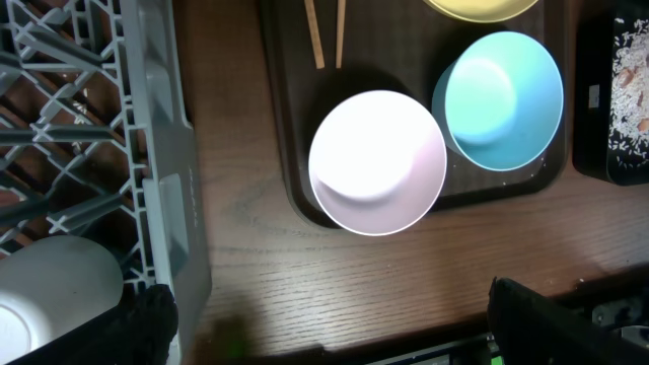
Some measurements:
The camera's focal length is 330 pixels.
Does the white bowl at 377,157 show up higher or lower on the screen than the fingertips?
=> higher
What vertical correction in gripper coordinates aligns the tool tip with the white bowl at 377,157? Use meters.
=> 0.044 m down
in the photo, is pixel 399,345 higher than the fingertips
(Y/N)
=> N
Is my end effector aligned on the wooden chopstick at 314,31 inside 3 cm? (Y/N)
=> N
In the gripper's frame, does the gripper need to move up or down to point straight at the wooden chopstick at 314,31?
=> up
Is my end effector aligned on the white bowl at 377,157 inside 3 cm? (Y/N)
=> N
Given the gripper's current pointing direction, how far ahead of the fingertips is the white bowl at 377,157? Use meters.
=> 0.221 m
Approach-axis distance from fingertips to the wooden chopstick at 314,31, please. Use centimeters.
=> 24.8 cm
